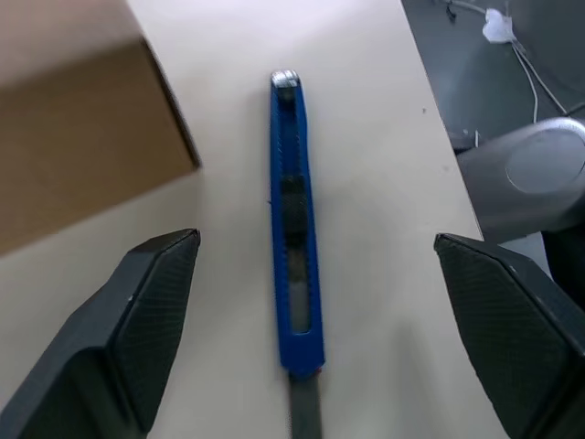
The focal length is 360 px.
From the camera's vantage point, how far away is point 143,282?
0.067 meters

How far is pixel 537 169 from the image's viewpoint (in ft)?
0.941

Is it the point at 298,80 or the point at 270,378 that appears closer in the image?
the point at 270,378

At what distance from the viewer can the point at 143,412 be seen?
0.066m

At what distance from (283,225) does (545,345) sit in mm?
104

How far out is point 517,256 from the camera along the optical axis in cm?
7.5

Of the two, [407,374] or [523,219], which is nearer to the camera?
[407,374]

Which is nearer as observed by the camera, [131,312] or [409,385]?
[131,312]

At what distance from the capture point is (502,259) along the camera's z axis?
0.244 feet

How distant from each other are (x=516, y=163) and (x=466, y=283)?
0.882ft

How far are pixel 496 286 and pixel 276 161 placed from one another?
11.2cm

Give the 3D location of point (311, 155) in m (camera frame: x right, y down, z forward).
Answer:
(0.009, -0.032, 0.177)

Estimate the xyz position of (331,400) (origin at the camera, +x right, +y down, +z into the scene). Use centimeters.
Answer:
(1.3, 6.1, 12.2)

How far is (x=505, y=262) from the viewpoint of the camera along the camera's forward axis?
73mm

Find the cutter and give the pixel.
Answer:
[294,229]

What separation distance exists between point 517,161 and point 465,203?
0.182 meters

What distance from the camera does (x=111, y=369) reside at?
0.057 m

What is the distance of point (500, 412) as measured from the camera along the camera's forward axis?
7.2 centimetres
